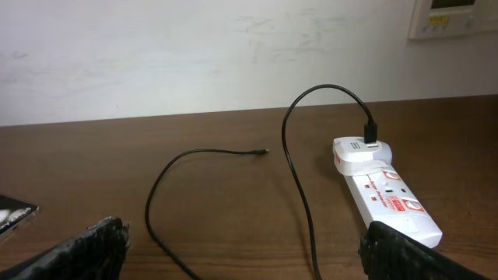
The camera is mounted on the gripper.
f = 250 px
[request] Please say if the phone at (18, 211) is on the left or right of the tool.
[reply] left
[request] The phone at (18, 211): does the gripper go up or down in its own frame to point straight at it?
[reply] down
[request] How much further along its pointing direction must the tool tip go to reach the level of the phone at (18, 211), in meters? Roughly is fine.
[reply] 0.21
